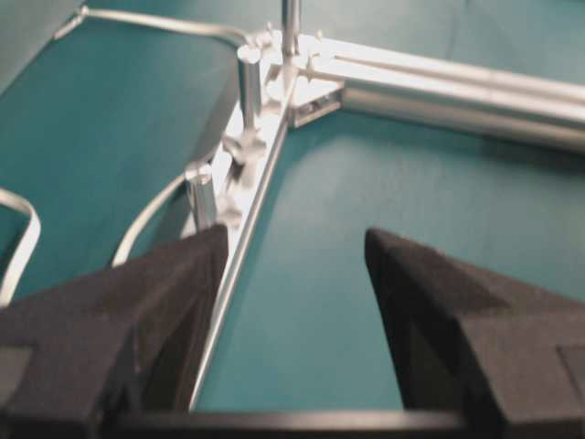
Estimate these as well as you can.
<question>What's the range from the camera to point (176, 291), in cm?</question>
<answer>11.0 cm.</answer>
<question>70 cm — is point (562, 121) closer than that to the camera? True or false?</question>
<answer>True.</answer>
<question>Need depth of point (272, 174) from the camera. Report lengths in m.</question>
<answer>0.361 m.</answer>
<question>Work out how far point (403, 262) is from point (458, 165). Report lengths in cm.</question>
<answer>26.3 cm.</answer>
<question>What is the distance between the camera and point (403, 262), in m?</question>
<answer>0.127 m.</answer>
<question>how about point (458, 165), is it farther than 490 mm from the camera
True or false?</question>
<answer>False.</answer>
